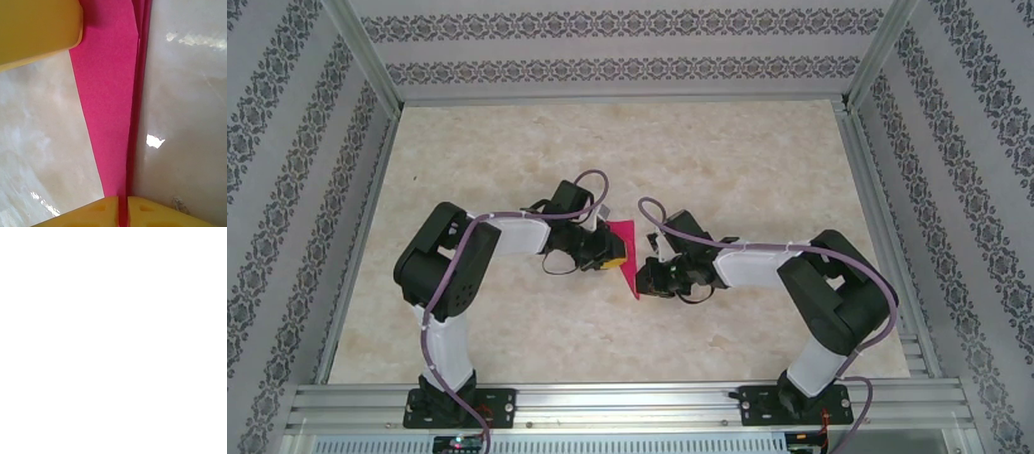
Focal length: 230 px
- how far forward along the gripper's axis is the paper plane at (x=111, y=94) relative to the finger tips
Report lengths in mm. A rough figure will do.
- about 10 mm
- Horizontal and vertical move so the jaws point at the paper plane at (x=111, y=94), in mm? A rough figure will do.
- 5 mm to the left, then 45 mm up
